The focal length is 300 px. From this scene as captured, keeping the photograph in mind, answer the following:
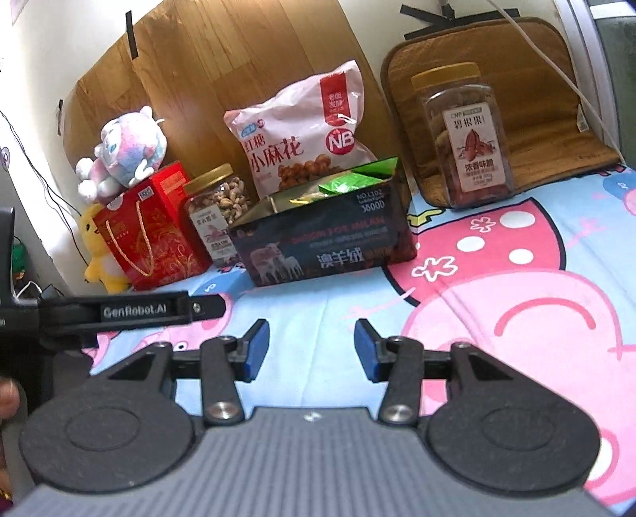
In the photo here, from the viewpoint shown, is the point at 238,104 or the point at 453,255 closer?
the point at 453,255

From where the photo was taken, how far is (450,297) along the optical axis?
216 mm

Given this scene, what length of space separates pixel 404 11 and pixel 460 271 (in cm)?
42.3

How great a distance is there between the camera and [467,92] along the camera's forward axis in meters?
0.261

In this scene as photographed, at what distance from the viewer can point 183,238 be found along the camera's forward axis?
1.581 feet

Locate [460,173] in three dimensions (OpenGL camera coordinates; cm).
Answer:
(17.4, 9.7, -30.6)

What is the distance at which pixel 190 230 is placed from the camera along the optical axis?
0.498m

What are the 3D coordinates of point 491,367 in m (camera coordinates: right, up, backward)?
(0.053, -0.033, -0.071)

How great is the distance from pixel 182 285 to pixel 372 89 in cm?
46.7

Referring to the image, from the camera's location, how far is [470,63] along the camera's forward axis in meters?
0.253

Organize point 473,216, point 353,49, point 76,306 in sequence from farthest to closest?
point 353,49 → point 473,216 → point 76,306

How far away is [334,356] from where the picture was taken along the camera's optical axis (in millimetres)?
218

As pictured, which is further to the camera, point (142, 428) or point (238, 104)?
point (238, 104)

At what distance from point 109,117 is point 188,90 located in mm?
241

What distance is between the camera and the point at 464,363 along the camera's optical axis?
0.244 feet

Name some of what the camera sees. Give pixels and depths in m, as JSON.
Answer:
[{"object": "pecan jar", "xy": [465, 135], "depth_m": 0.284}, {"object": "red gift bag", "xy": [147, 227], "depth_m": 0.478}, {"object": "pink snack bag", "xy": [302, 135], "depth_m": 0.421}, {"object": "brown mat", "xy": [497, 80], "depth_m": 0.343}, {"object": "plush toy", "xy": [123, 153], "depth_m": 0.431}, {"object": "dark metal tin", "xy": [318, 255], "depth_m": 0.318}]

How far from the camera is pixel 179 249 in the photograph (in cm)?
49.4

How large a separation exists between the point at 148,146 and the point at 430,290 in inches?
19.54
